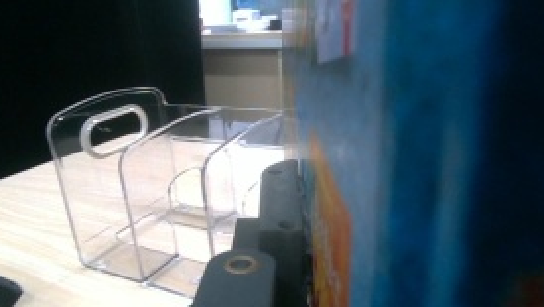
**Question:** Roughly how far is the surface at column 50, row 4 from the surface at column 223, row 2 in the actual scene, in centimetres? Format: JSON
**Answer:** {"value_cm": 103.5}

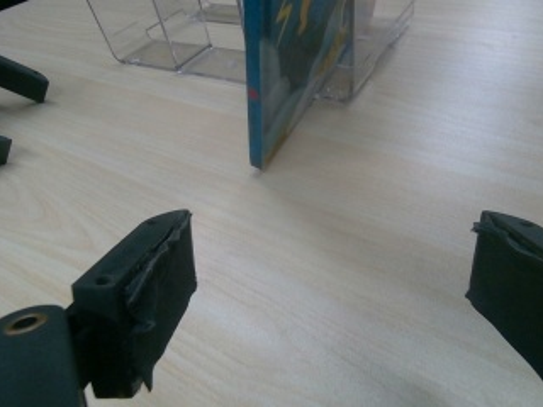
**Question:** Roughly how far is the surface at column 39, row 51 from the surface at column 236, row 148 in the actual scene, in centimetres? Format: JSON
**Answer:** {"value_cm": 31.1}

